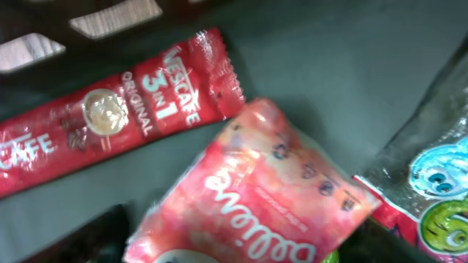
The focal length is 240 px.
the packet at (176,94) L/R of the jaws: Left.
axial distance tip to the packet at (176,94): 2 centimeters.
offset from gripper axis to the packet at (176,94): 2 centimeters to the left; 4 centimeters up.
